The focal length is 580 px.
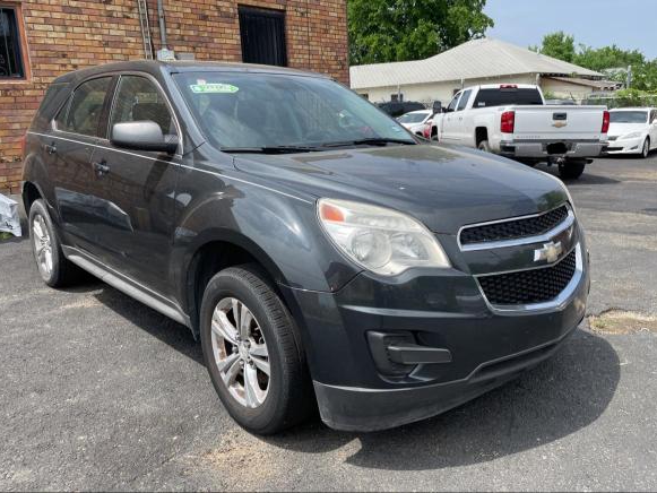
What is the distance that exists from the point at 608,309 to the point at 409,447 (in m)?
2.44

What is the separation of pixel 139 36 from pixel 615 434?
357 inches

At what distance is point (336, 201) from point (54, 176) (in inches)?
118

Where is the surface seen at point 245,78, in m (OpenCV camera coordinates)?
(-0.52, -1.07, 3.73)

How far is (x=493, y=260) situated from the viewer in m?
2.40

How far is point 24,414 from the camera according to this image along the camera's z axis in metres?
3.04

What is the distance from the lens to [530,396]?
3067 mm

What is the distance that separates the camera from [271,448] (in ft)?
8.81

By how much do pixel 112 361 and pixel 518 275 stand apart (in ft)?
8.27

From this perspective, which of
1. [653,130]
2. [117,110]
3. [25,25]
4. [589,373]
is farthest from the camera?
[653,130]

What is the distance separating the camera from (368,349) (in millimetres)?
2291

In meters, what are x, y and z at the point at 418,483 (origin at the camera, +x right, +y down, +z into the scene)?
(0.37, 0.98, 2.40)

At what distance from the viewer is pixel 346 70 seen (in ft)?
40.4

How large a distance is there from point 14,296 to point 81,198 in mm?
1474

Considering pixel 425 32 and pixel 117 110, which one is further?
pixel 425 32

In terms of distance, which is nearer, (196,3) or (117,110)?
(117,110)

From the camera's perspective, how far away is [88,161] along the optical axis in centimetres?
397

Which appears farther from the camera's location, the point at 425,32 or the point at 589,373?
the point at 425,32

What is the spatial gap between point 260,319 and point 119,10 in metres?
8.30

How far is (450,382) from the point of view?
2.37 metres

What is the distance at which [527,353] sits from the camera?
8.27 ft

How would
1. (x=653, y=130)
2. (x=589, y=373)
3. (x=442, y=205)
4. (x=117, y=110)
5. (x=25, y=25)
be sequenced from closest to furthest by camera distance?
(x=442, y=205) → (x=589, y=373) → (x=117, y=110) → (x=25, y=25) → (x=653, y=130)

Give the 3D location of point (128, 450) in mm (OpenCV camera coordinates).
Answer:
(-912, 931, 2681)
